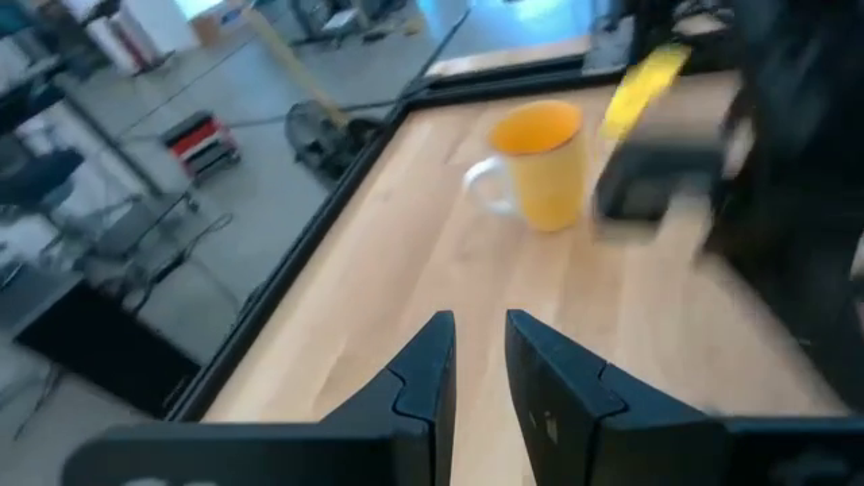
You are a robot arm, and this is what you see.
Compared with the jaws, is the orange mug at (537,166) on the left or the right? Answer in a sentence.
With the gripper as reference, the orange mug at (537,166) sits to the right.
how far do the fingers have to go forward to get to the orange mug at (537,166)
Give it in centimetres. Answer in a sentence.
The axial distance from the jaws to the orange mug at (537,166) is 26.8 centimetres.
